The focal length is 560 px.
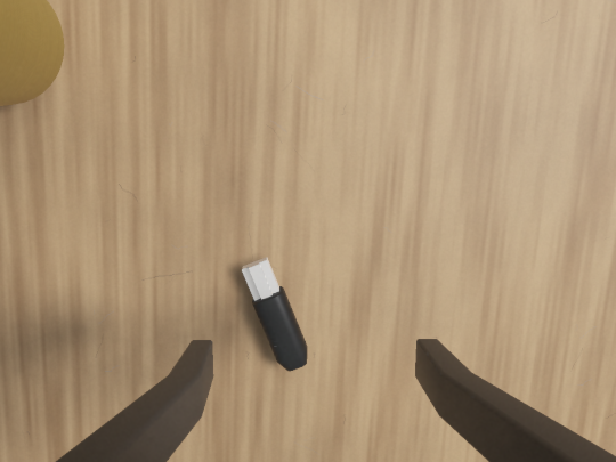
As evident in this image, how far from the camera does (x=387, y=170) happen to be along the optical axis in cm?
24.5

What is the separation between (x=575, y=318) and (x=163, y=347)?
18.9 cm

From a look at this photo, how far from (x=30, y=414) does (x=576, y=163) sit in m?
0.271

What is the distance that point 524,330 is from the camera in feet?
0.855

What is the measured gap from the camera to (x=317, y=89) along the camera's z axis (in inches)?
9.36

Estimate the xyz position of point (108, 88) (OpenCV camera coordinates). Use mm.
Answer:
(-83, -59, 233)

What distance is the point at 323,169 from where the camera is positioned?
9.58 inches

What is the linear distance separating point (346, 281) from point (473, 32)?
4.60 inches

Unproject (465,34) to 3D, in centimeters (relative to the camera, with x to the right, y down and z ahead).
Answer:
(6.5, -8.1, 23.8)

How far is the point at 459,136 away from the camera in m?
0.244

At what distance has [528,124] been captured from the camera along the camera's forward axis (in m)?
0.245

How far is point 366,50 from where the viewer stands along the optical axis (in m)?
0.237

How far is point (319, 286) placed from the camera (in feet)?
0.826
